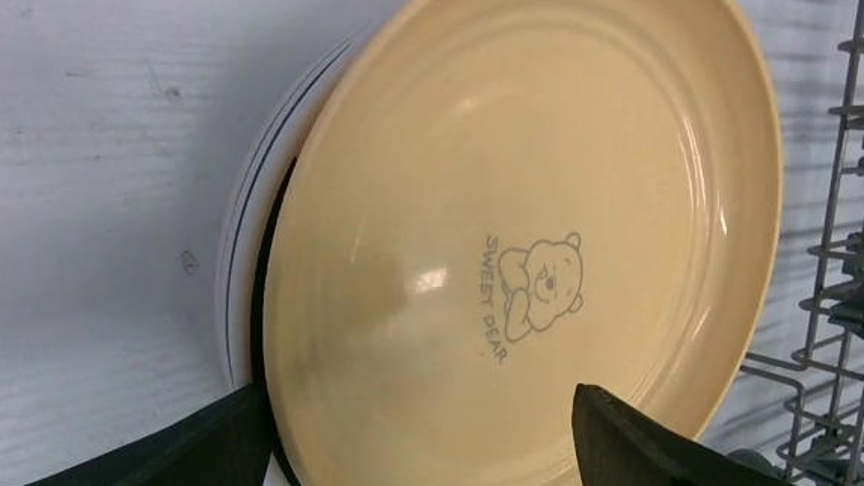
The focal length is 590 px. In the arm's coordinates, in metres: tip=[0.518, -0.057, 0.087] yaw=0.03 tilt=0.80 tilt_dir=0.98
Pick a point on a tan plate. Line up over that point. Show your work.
Tan plate: at (533, 206)
Spot straight below the gripper: (374, 364)
Error right in the picture ~ 0.058 m
Error up in the picture ~ 0.044 m
Picture right, in the arm's axes = (cos(yaw), sin(yaw)) = (cos(0.03), sin(0.03)) = (1.000, 0.030)
Picture up, in the arm's axes = (-sin(yaw), cos(yaw)) = (-0.030, 1.000)
Move = error right * picture right + error up * picture up = 0.058 * (1.000, 0.030) + 0.044 * (-0.030, 1.000) = (0.057, 0.046) m
Goal = tip + move = (0.518, -0.057) + (0.057, 0.046) = (0.575, -0.011) m
Distance to move = sqrt(0.057**2 + 0.046**2) = 0.073 m
Lined up before the move (within 0.02 m)? 0.073 >= 0.02, so no
